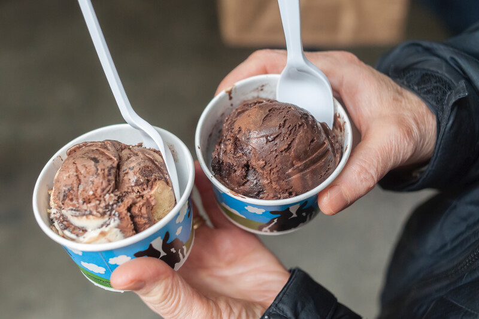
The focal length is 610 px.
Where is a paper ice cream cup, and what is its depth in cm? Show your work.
Location: (141, 243)
Endpoints: (35, 215), (191, 212)
Apparent span = √((191 − 35)² + (215 − 212)²) = 156 px
Actual span ≈ 8.6 cm
Depth = focal length × actual span / apparent span = 610 × 8.6 / 156 = 33.6 cm
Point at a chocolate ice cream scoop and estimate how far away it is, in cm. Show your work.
Location: (273, 151)
Endpoints: (214, 151), (340, 151)
Apparent span = 340 − 214 = 126 px
Actual span ≈ 7.4 cm
Depth = focal length × actual span / apparent span = 610 × 7.4 / 126 = 35.8 cm
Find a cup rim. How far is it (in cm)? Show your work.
Location: (128, 239)
Endpoints: (36, 219), (194, 173)
Apparent span = √((194 − 36)² + (219 − 173)²) = 165 px
Actual span ≈ 8.6 cm
Depth = focal length × actual span / apparent span = 610 × 8.6 / 165 = 31.8 cm
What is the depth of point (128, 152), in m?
0.35
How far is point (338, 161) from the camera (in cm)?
37.0
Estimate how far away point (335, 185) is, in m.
0.35
